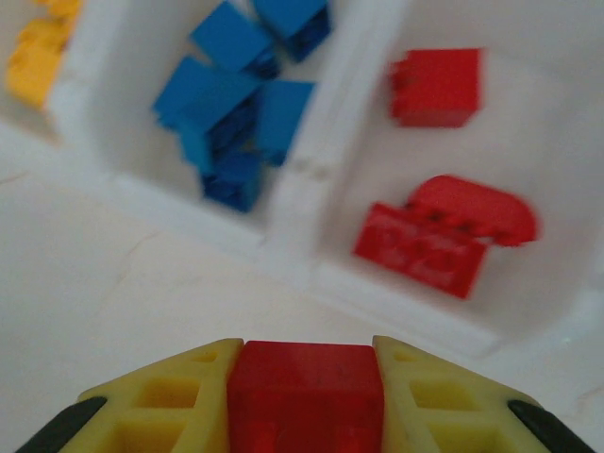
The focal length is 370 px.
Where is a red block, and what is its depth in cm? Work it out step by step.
Location: (413, 245)
Edges: (364, 225), (477, 271)
Size in pixels = √((477 - 364)² + (271 - 225)²) = 122 px
True size ≈ 6.1 cm
Distance from the camera = focal length · true size / size in pixels = 370 · 6.1 / 122 = 18.5 cm
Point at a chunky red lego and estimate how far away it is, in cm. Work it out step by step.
Location: (300, 398)
Edges: (227, 397), (382, 397)
Size in pixels = 382 - 227 = 155 px
True size ≈ 2.8 cm
Distance from the camera = focal length · true size / size in pixels = 370 · 2.8 / 155 = 6.7 cm
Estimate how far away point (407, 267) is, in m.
0.193
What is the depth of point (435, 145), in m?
0.218
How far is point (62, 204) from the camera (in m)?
0.259
